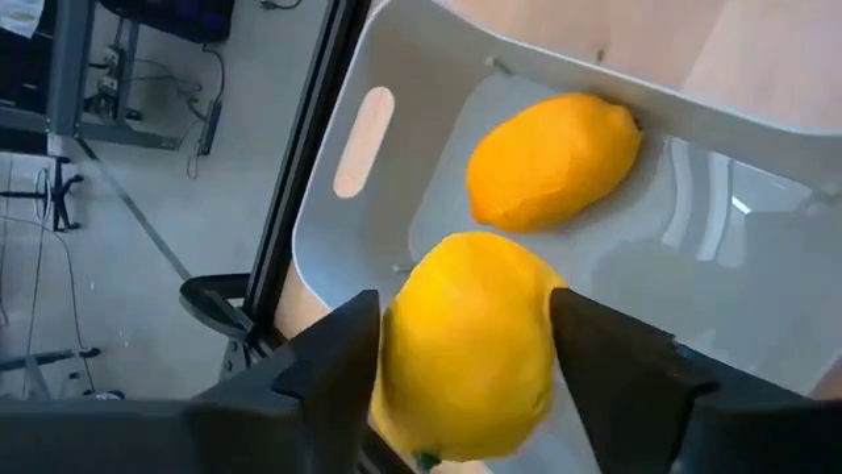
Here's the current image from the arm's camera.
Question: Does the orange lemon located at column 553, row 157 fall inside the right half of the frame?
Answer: yes

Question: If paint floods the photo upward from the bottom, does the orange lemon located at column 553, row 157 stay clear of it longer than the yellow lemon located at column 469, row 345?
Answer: yes

